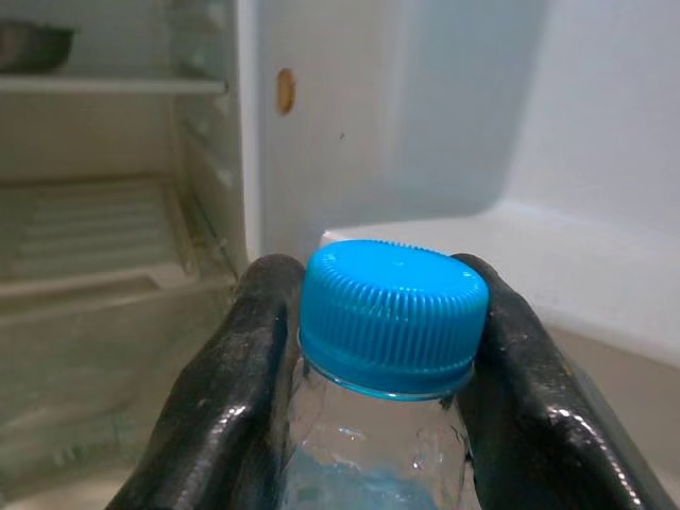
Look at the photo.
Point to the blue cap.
[392, 313]

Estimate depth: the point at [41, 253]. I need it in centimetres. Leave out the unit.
38.1

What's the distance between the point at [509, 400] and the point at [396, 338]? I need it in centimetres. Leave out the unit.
1.9

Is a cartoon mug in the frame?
No

